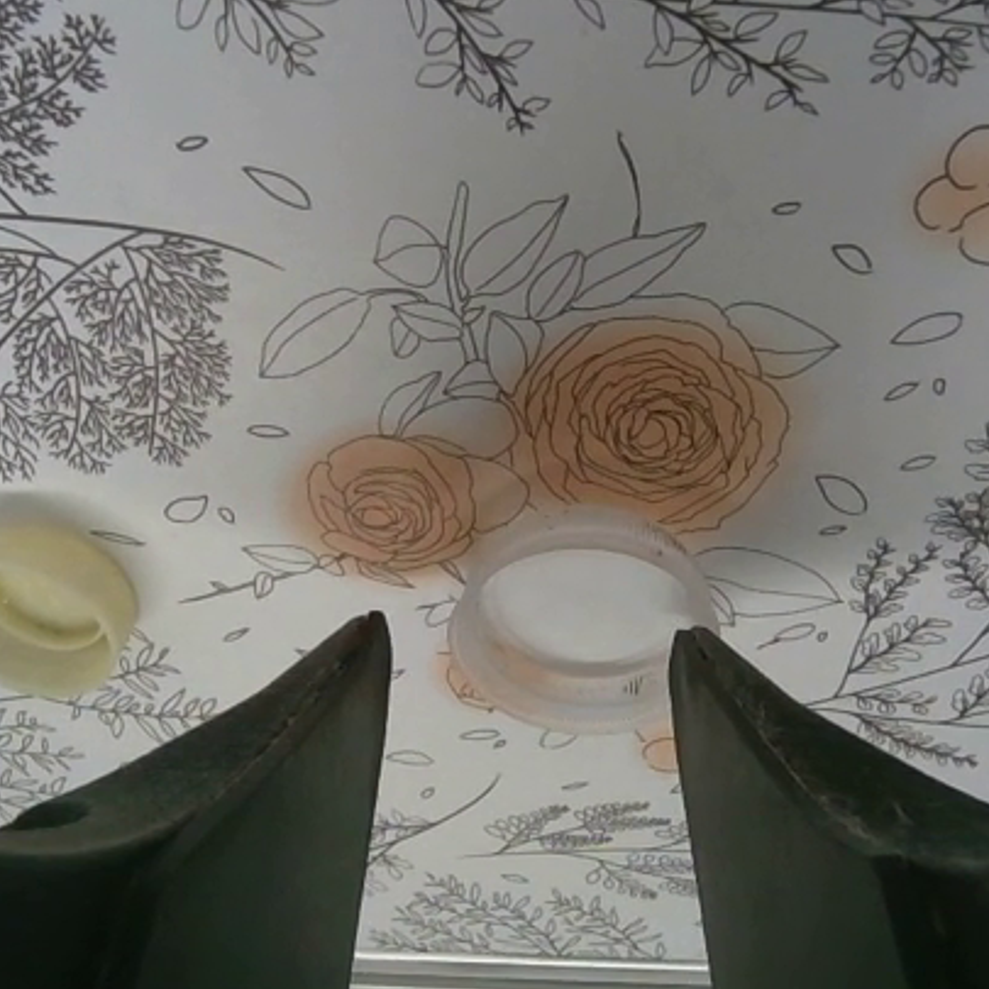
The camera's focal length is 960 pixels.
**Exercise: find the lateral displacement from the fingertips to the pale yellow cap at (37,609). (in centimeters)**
8.7 centimeters to the left

